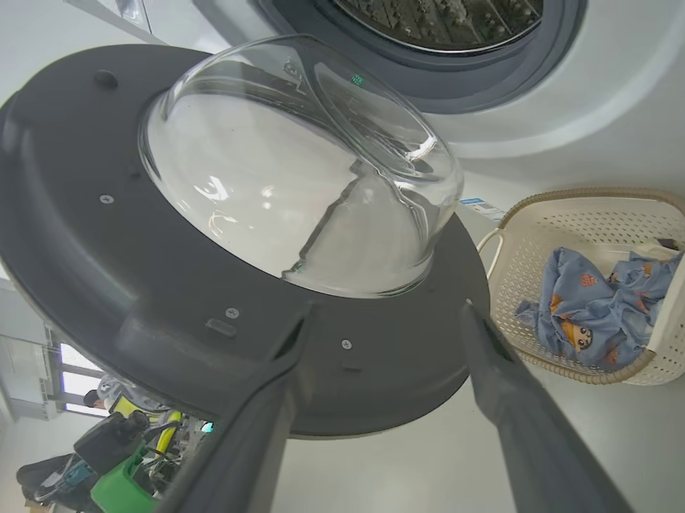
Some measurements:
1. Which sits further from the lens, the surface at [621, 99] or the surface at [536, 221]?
surface at [536, 221]
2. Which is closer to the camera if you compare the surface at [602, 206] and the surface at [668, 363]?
surface at [668, 363]
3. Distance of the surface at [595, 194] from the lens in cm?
42.5
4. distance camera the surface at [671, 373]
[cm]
34.2
